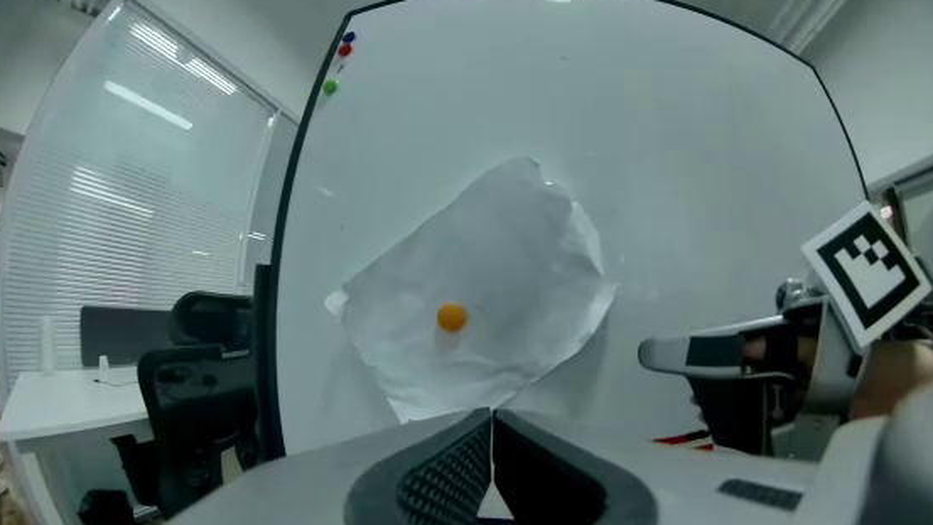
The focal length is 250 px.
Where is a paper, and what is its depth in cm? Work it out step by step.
Location: (491, 276)
Endpoints: (425, 222), (537, 380)
Size in the image = sqrt((537 - 425)^2 + (380 - 222)^2) = 194 px
Actual size: about 20.8 cm
Depth = focal length * actual size / size in the image = 250 * 20.8 / 194 = 26.8 cm
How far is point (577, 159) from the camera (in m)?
0.275
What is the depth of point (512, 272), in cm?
26.3
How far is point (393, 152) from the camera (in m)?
0.297
